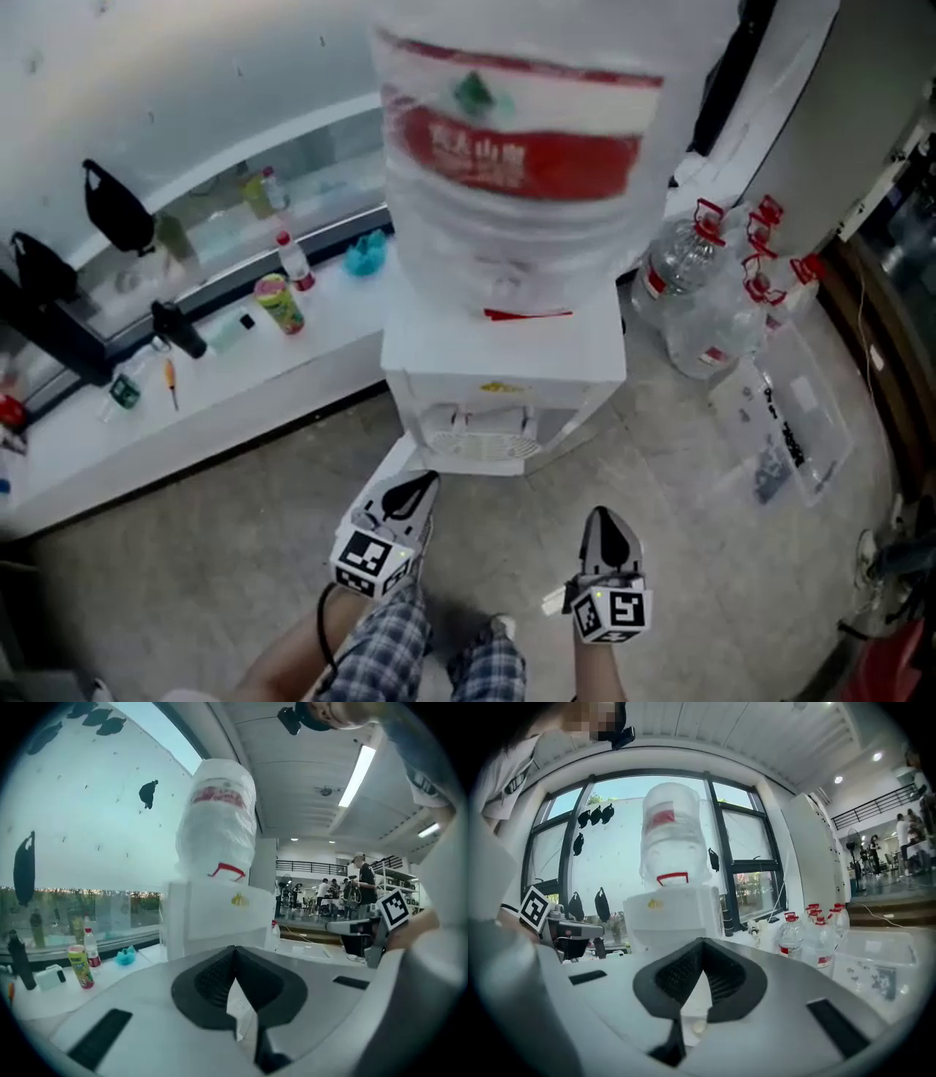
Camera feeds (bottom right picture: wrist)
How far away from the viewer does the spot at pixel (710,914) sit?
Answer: approx. 26.6 cm
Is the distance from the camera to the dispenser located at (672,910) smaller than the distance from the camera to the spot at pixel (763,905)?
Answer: yep
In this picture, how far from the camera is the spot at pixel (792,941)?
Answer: approx. 74.9 cm
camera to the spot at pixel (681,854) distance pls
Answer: approx. 33.8 cm
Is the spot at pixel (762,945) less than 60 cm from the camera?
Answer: nope
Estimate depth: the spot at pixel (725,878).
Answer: approx. 117.8 cm
